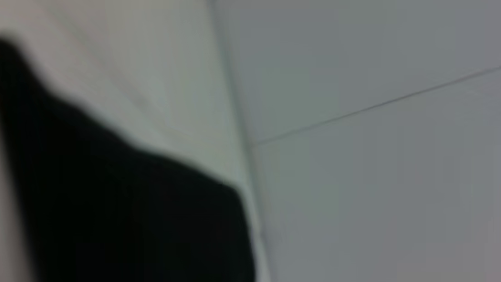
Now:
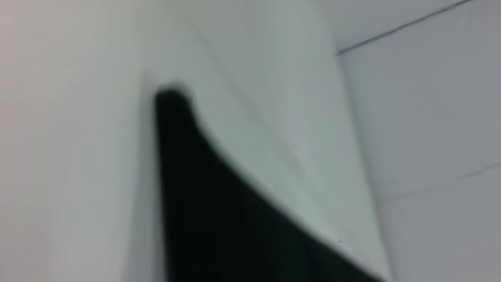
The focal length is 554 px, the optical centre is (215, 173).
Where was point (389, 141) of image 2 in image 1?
[257, 89]
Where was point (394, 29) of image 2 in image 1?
out of view
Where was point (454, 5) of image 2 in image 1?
out of view
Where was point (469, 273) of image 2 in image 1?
[327, 220]
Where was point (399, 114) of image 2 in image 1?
[267, 60]
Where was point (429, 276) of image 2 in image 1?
[290, 224]
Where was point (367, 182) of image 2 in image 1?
[234, 130]
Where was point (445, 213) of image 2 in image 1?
[307, 161]
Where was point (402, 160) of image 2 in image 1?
[269, 108]
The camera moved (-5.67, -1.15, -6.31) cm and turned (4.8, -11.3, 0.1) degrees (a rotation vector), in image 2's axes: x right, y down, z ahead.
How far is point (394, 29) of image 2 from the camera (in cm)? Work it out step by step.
Same point in image 1: out of view, so can't triangulate
Depth ≈ 123.8 cm
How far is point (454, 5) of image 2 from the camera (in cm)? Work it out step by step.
Same point in image 1: out of view, so can't triangulate
Depth ≈ 118.6 cm
